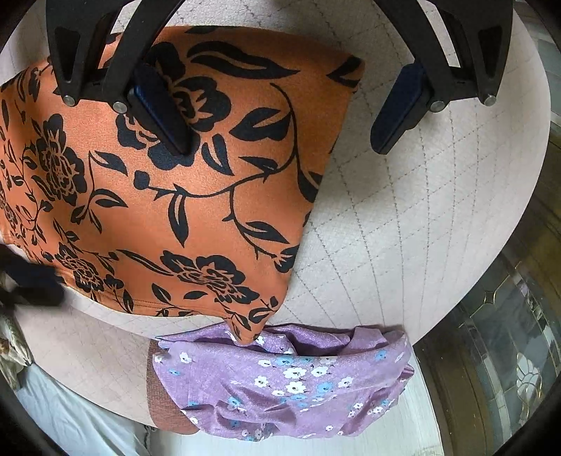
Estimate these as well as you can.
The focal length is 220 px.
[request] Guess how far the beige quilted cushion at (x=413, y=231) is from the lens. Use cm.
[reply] Approx. 18.0cm.
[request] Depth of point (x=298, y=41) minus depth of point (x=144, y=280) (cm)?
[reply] Approx. -9.0cm.
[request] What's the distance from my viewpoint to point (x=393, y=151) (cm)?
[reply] Approx. 13.3cm.
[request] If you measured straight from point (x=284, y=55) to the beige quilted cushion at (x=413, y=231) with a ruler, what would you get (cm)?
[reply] Approx. 18.4cm.
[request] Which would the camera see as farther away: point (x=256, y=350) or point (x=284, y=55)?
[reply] Point (x=256, y=350).
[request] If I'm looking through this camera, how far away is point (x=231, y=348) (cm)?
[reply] Approx. 24.2cm.
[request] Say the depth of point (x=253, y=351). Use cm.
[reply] Approx. 23.5cm.
